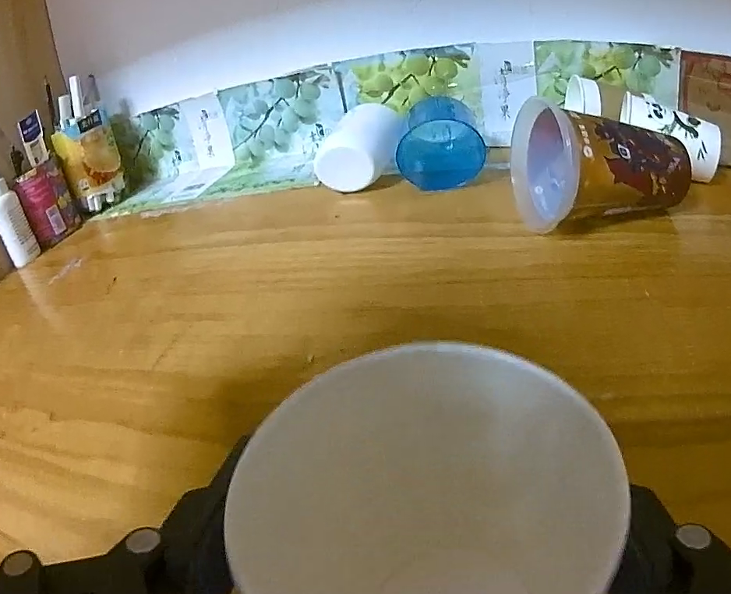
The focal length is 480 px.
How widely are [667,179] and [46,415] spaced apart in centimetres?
42.6

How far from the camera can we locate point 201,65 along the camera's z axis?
0.52 meters

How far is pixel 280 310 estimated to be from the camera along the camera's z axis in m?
0.29

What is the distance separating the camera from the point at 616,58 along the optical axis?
1.284ft

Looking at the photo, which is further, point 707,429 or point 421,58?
point 421,58

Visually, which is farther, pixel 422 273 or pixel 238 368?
pixel 422 273

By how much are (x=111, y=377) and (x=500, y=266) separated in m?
0.25

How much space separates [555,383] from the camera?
0.295 feet

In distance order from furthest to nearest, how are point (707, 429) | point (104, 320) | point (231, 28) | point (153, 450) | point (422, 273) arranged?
1. point (231, 28)
2. point (104, 320)
3. point (422, 273)
4. point (153, 450)
5. point (707, 429)

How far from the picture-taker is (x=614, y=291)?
0.24 metres

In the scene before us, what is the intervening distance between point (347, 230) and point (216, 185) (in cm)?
24.5

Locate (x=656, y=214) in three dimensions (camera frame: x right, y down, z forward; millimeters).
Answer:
(207, -61, 298)

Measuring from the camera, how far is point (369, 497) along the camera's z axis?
10.2cm

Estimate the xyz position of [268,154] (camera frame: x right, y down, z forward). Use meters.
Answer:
(-0.121, -0.173, 0.563)

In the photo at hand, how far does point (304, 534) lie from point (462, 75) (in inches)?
18.62

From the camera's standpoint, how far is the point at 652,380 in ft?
0.60

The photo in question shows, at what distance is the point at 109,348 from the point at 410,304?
20.2 centimetres

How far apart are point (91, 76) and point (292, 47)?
1.052 ft

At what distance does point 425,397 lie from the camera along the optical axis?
0.339ft

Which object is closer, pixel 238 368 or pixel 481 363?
pixel 481 363

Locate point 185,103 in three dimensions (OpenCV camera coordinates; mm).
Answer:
(-234, -244, 548)

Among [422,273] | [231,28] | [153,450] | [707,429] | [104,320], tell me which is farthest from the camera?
[231,28]

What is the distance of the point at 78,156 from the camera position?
0.52 m
